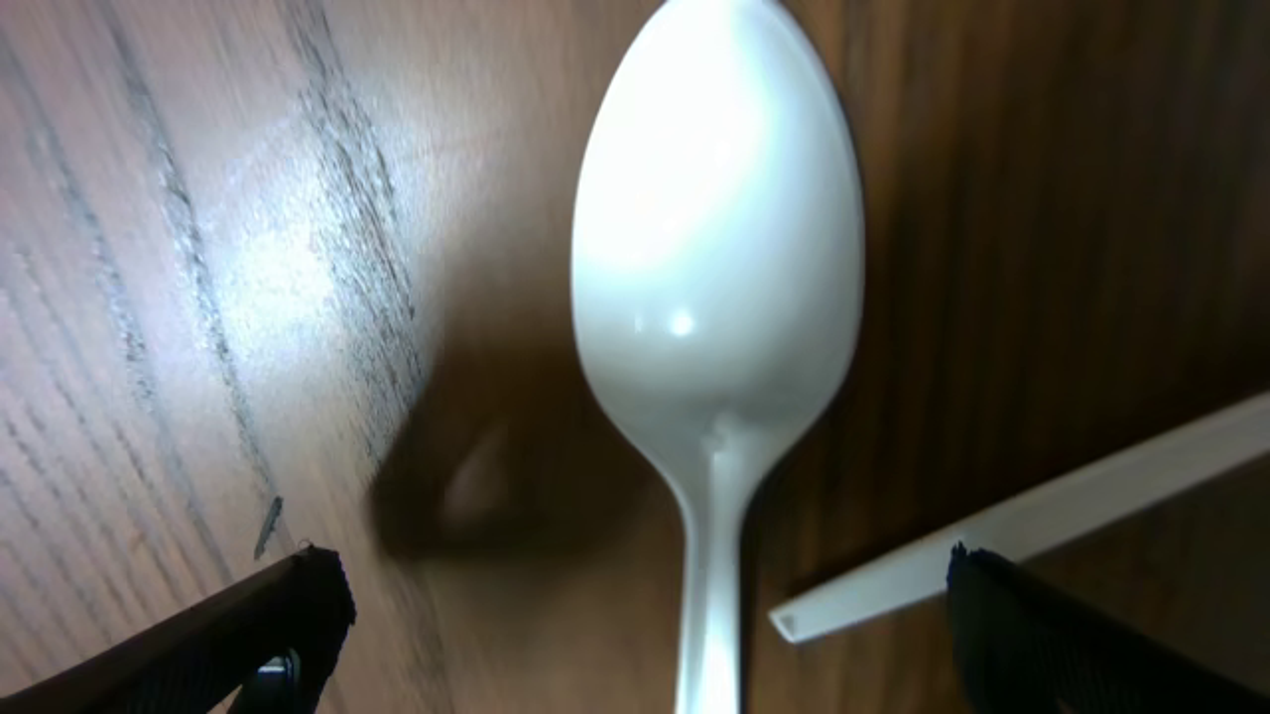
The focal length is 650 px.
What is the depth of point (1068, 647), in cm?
6.8
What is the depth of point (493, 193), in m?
0.082
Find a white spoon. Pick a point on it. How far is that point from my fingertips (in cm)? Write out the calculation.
Where the fingertips would meet: pixel (633, 586), depth ~ 9.5 cm
White spoon: pixel (717, 215), depth ~ 8.2 cm
Forward = object depth - fingertip depth = 8.2 - 9.5 = -1.3 cm
Right of the fingertips ~ 1.1 cm
Down from the fingertips ~ -5.2 cm
Distance = sqrt(forward**2 + right**2 + down**2) = sqrt((-1.3)**2 + 1.1**2 + (-5.2)**2) = 5.5 cm
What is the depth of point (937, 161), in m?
0.081
